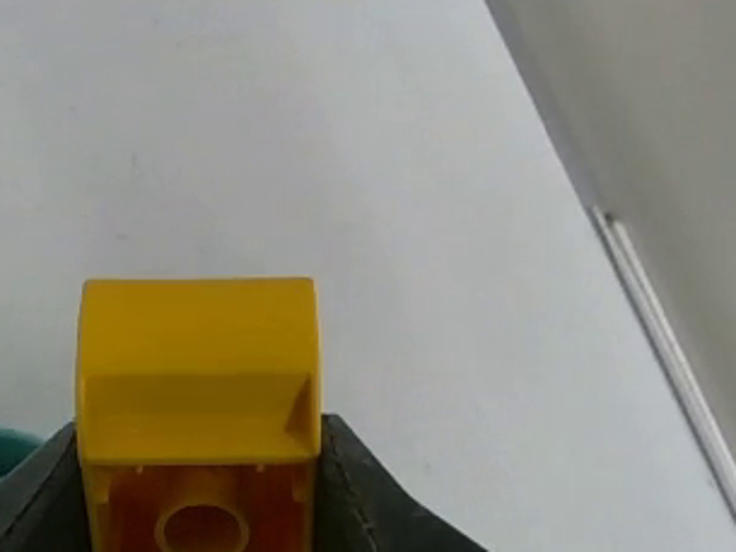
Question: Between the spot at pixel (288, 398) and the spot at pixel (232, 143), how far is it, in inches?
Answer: around 11.3 inches

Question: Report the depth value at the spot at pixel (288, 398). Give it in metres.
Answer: around 0.127 metres

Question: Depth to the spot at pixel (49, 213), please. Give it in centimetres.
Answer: around 35.2 centimetres

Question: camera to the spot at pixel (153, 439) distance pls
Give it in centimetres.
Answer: around 12.4 centimetres

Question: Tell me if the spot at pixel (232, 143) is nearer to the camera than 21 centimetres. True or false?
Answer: false

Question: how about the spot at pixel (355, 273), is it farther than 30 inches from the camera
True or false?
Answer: false

